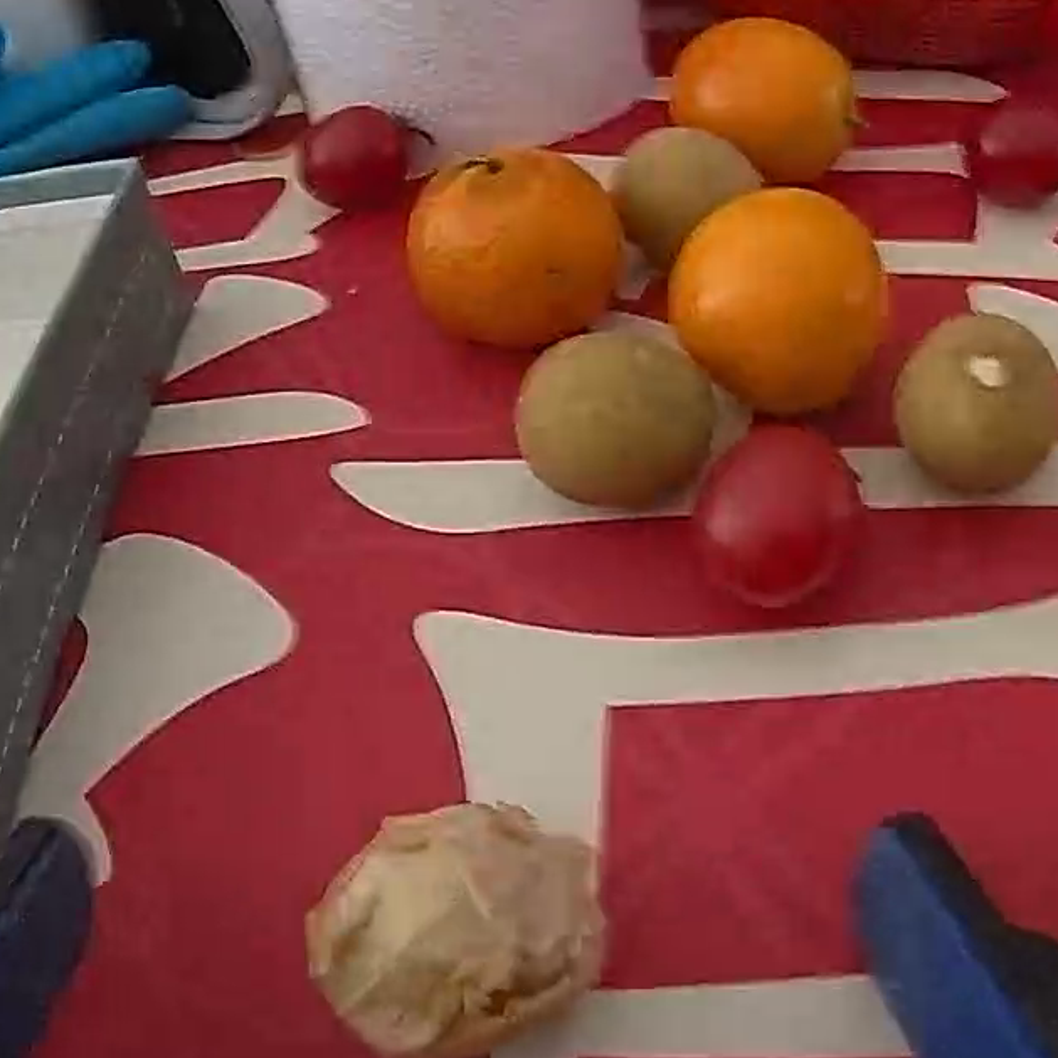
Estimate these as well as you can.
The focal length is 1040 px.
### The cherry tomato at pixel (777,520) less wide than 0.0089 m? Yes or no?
no

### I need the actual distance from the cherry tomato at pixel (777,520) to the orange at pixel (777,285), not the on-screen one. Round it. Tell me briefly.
About 0.03 m apart.

